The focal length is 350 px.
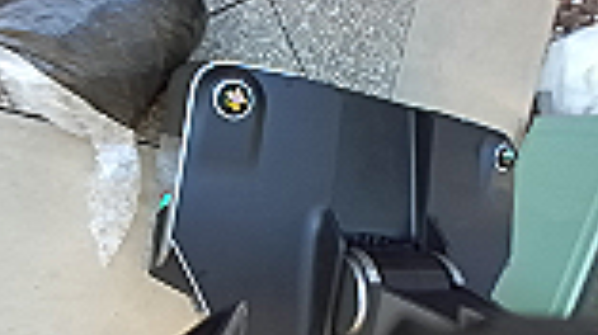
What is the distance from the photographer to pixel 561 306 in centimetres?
92.4

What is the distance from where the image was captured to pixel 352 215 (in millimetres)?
572

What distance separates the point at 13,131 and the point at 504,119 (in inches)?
50.28

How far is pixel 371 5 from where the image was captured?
87.0cm

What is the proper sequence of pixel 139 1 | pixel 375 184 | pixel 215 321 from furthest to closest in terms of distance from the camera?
1. pixel 375 184
2. pixel 139 1
3. pixel 215 321

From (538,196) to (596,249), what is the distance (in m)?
0.18

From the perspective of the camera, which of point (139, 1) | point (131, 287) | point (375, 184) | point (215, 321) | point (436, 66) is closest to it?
point (215, 321)

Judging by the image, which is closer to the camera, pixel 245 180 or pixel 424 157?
pixel 245 180

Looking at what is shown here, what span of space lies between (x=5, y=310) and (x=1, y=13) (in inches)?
22.24

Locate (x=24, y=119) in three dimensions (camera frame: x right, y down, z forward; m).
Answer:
(-0.505, -0.088, 0.625)

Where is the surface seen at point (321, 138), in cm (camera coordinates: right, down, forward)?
(3.5, -4.4, 52.6)

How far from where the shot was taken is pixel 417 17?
3.065 ft

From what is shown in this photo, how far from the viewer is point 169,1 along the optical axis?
0.50m

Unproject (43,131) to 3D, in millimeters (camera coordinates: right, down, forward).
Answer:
(-478, -68, 637)

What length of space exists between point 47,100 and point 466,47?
3.421 ft

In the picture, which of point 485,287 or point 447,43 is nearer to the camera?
point 485,287

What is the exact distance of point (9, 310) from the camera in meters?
0.65

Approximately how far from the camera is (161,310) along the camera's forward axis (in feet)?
2.47

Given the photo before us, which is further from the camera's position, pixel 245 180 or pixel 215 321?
pixel 245 180

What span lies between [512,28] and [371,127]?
2.639 ft

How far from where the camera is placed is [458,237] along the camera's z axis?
2.080ft

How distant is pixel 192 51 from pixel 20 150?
0.37 m

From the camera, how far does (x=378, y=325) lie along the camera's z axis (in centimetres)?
41.7
